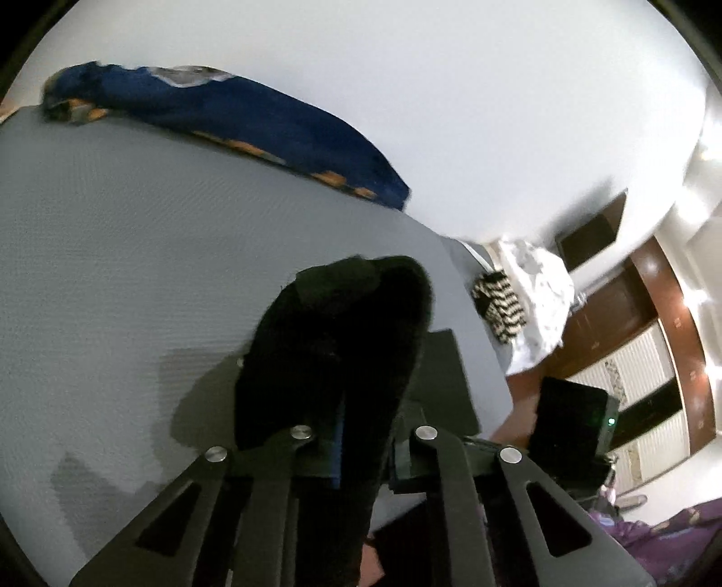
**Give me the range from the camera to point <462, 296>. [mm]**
722mm

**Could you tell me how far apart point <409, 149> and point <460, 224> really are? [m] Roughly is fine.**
0.44m

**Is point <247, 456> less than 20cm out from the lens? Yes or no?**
Yes

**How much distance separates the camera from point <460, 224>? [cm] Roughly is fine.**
95cm

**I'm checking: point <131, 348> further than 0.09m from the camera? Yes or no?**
Yes

